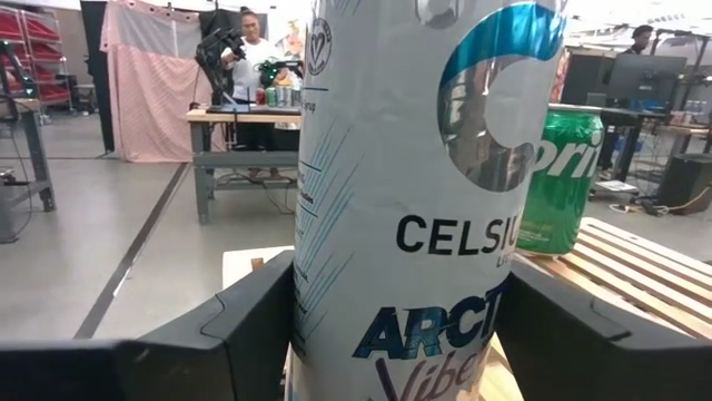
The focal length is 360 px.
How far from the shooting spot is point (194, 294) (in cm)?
193.0

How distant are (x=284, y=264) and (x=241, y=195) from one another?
3506 mm

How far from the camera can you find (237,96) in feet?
9.42

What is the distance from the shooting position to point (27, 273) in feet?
6.62

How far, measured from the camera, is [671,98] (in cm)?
366.8

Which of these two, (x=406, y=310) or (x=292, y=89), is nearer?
(x=406, y=310)

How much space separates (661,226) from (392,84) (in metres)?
4.24

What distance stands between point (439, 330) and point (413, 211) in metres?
0.03

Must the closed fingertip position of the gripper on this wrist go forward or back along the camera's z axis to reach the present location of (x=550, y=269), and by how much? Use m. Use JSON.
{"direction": "forward", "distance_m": 0.176}

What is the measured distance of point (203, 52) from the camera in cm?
284.5

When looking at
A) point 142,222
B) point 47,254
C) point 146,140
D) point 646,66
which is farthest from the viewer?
point 146,140

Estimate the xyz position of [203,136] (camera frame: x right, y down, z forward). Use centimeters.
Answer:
(-114.5, -49.4, 263.4)

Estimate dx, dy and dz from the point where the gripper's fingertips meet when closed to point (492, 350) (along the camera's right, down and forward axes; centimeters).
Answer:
(6.2, 6.0, 8.3)

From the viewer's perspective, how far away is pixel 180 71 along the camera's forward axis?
4.05m

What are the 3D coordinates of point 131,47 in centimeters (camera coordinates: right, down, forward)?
(-250.8, -172.5, 393.6)

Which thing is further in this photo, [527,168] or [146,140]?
[146,140]

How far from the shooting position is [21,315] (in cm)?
168.8

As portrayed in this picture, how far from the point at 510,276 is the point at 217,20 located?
14.444 feet

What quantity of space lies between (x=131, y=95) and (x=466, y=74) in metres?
4.93

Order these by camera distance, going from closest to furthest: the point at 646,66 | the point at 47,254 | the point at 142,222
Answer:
the point at 47,254 → the point at 142,222 → the point at 646,66

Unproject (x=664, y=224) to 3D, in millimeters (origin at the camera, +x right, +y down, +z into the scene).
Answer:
(2830, 191, 3301)

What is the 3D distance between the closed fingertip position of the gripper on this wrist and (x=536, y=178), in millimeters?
216

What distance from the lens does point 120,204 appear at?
3.06 m

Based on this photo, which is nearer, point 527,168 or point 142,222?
point 527,168

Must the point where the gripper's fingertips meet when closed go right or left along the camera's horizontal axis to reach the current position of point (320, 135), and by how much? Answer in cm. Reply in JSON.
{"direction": "left", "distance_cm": 1.8}

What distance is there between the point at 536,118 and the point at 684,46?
217.36 inches

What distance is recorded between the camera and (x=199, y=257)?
7.574ft
